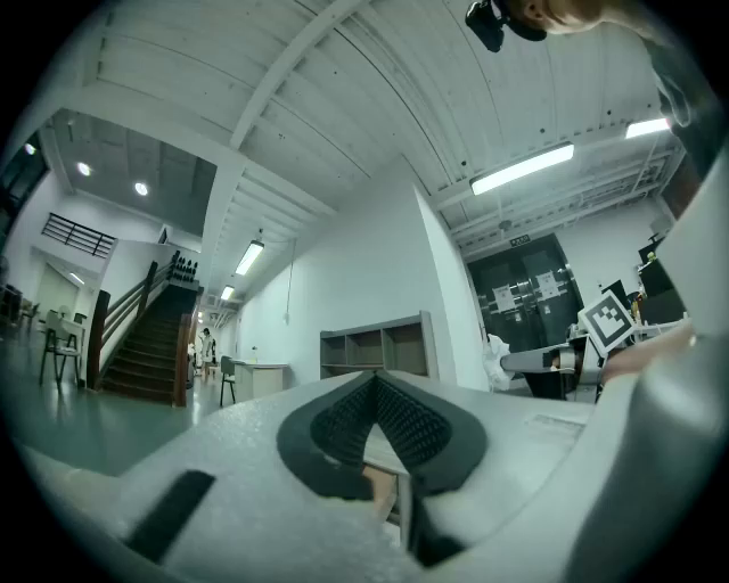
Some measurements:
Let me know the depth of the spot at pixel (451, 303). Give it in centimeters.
It's roughly 104.1 centimeters from the lens.
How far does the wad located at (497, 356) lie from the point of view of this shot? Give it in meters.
It's 0.220 meters away.
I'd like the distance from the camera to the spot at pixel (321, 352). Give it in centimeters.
Looks like 131.4 centimeters.
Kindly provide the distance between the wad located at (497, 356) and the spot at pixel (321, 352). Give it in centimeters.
My estimate is 129.7 centimeters.
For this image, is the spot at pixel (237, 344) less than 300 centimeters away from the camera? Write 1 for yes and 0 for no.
0
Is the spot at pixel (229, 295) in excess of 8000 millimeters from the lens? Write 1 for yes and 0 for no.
0
